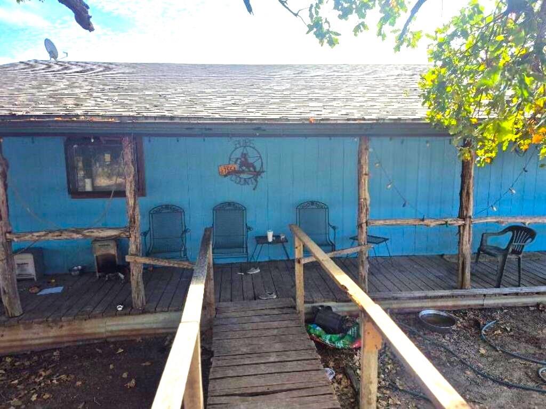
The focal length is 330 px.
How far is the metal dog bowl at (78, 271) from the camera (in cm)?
546.9
